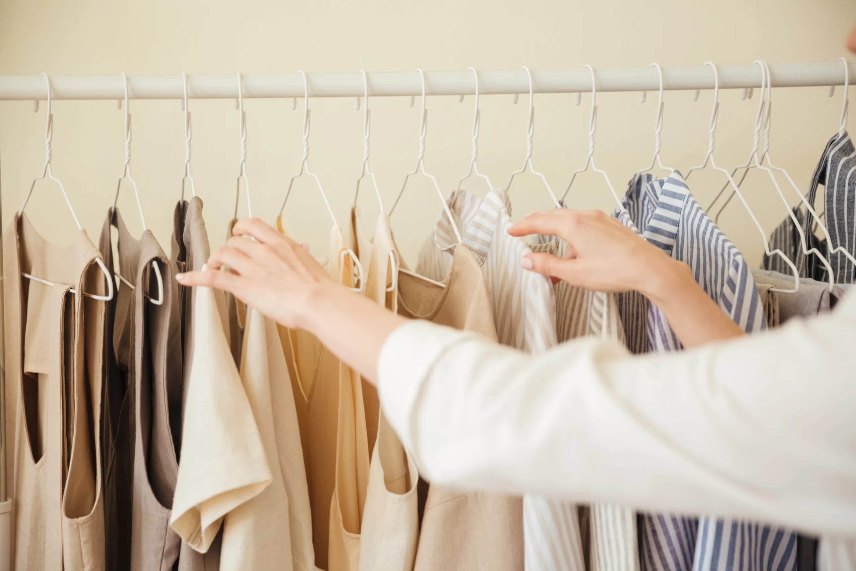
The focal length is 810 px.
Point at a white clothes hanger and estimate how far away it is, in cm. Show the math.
Location: (139, 205)
Opposite edges: (122, 72), (151, 303)
Size in the image = sqrt((151 - 122)**2 + (303 - 72)**2) = 233 px
Physical size ~ 22.0 cm
Distance = focal length * physical size / size in the image = 810 * 22.0 / 233 = 76.5 cm
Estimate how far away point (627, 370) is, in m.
0.52
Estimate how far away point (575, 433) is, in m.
0.51
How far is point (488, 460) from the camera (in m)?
0.52
